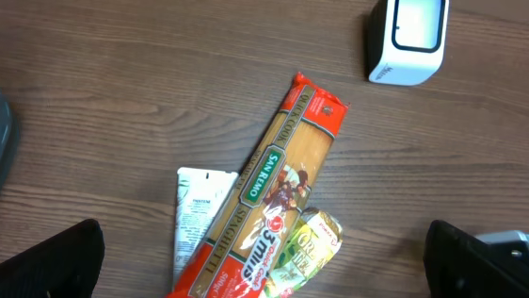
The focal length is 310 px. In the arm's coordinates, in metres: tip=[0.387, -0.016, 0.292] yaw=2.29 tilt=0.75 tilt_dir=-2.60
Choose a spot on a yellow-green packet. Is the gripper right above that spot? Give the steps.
Yellow-green packet: pixel (312, 245)
Spot straight below the gripper: (221, 222)
Gap right in the picture ~ 0.103 m
Gap up in the picture ~ -0.024 m
Picture right, in the arm's axes = (cos(yaw), sin(yaw)) = (cos(2.29), sin(2.29)) = (-0.659, 0.752)
Picture up, in the arm's axes = (-sin(yaw), cos(yaw)) = (-0.752, -0.659)
Move = gap right * picture right + gap up * picture up = 0.103 * (-0.659, 0.752) + (-0.024) * (-0.752, -0.659) = (-0.050, 0.093) m
Target = tip + move = (0.387, -0.016) + (-0.050, 0.093) = (0.337, 0.077) m
Distance to move = sqrt((-0.050)**2 + 0.093**2) = 0.106 m
Lined up (within 0.02 m)? 0.106 >= 0.02, so no
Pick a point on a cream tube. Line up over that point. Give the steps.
Cream tube: pixel (204, 184)
Spot straight below the gripper: (221, 222)
Gap right in the picture ~ -0.020 m
Gap up in the picture ~ 0.044 m
Picture right, in the arm's axes = (cos(yaw), sin(yaw)) = (cos(2.29), sin(2.29)) = (-0.659, 0.752)
Picture up, in the arm's axes = (-sin(yaw), cos(yaw)) = (-0.752, -0.659)
Move = gap right * picture right + gap up * picture up = -0.020 * (-0.659, 0.752) + 0.044 * (-0.752, -0.659) = (-0.020, -0.044) m
Target = tip + move = (0.387, -0.016) + (-0.020, -0.044) = (0.367, -0.060) m
Distance to move = sqrt((-0.020)**2 + (-0.044)**2) = 0.048 m
Lined up to begin with (within 0.02 m)? 0.048 >= 0.02, so no
